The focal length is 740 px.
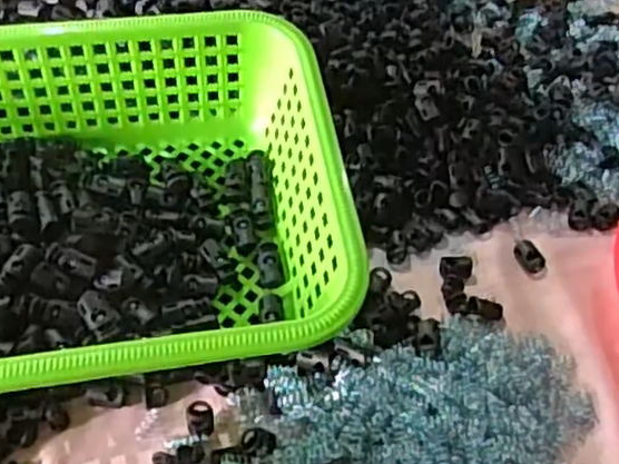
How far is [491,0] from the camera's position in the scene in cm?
65.7

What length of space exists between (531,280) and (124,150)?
27.3 cm

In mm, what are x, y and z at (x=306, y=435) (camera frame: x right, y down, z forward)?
(-1, 101, 376)

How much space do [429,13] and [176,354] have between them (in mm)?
384

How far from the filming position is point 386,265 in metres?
0.47

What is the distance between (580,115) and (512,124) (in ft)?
0.20

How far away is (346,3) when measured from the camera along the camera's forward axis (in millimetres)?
608

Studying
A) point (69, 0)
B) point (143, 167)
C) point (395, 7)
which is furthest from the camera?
point (395, 7)

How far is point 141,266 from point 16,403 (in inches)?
3.73

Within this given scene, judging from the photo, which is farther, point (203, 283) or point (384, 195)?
point (384, 195)

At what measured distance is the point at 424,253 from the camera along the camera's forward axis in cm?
47.8

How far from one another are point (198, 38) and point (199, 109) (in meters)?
0.05

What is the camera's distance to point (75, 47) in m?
0.44

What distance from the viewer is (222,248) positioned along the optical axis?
0.45 meters

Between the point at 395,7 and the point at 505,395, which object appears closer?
the point at 505,395

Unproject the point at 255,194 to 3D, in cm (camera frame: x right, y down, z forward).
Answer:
(-3.4, -2.4, 46.2)

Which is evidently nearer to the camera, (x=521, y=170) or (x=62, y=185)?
(x=62, y=185)

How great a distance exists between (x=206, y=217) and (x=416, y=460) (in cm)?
18.7

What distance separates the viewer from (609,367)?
419mm

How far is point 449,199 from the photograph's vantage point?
49.4 cm

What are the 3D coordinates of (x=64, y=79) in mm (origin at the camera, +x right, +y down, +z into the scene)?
(-150, -93, 449)

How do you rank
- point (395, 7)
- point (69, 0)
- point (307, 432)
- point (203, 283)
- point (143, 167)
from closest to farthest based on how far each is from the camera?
point (307, 432) < point (203, 283) < point (143, 167) < point (69, 0) < point (395, 7)

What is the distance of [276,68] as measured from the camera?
450 millimetres
